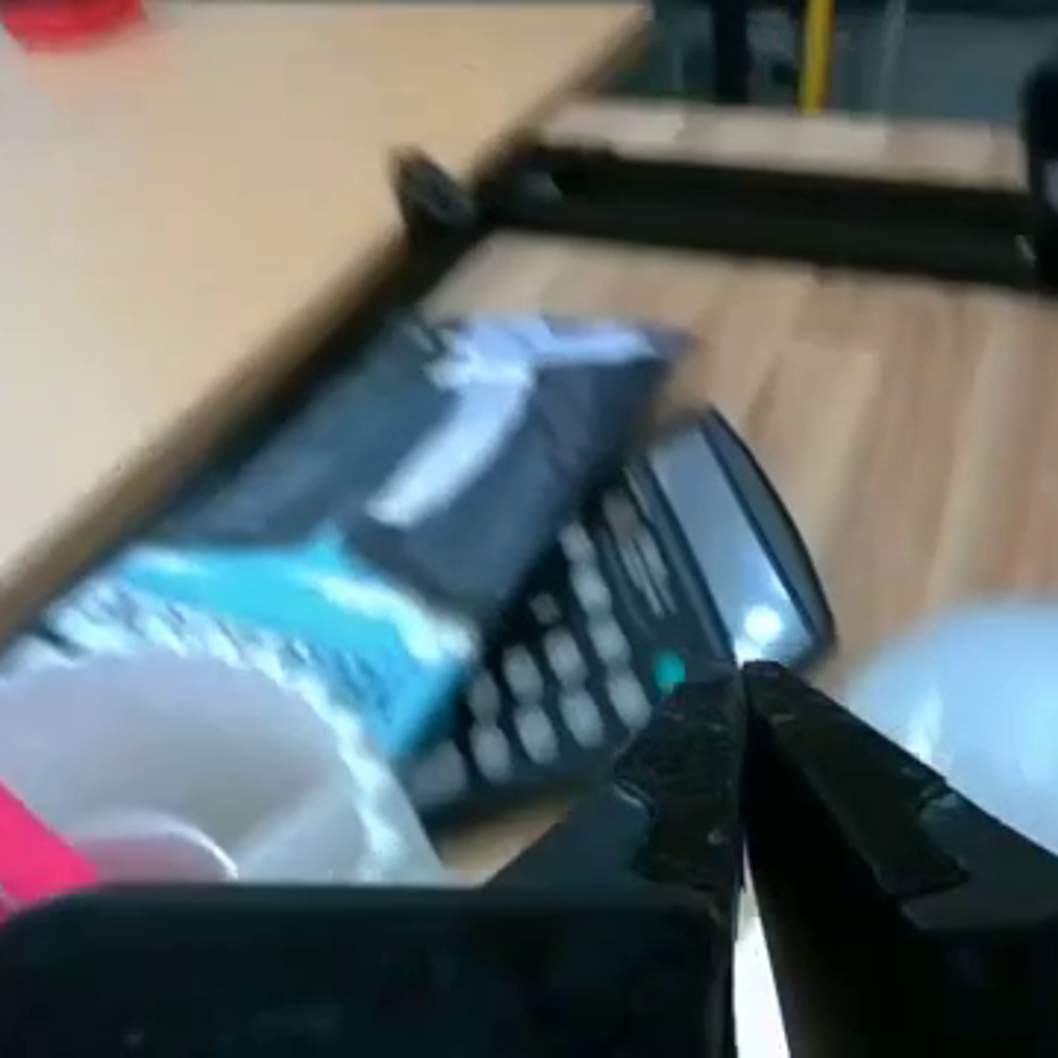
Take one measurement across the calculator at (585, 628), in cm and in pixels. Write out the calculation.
Physical size ≈ 11.0 cm
Endpoints: (462, 694), (789, 520)
Size in pixels = sqrt((789 - 462)^2 + (694 - 520)^2) = 370 px
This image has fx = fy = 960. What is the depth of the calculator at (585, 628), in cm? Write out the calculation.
Depth = focal length * physical size / size in pixels = 960 * 11.0 / 370 = 28.5 cm
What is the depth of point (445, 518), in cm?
32.6
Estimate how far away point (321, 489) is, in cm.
35.6
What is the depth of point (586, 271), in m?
0.489
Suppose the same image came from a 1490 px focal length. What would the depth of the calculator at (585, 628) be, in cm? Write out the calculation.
Depth = focal length * physical size / size in pixels = 1490 * 11.0 / 370 = 44.3 cm
